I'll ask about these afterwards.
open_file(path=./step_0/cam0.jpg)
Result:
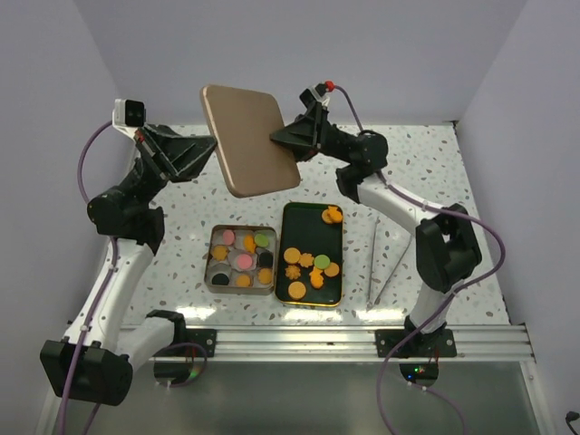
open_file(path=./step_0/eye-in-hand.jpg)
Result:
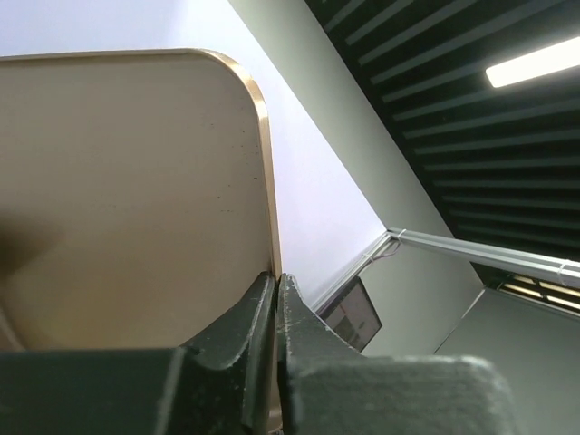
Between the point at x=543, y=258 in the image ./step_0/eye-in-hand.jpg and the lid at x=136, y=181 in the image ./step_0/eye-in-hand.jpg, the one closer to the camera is the lid at x=136, y=181 in the image ./step_0/eye-in-hand.jpg.
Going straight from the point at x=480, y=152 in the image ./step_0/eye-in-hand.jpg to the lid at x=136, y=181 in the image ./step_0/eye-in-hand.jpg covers 2.56 m.
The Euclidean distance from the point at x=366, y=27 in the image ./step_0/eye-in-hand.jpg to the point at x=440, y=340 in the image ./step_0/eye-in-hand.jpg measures 2.09 m.
